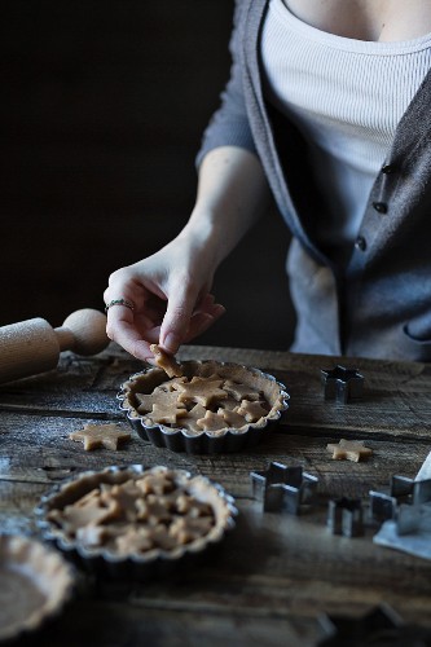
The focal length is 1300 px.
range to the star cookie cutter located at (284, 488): 0.83 meters.
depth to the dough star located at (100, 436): 0.90 meters.
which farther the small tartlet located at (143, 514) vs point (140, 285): Point (140, 285).
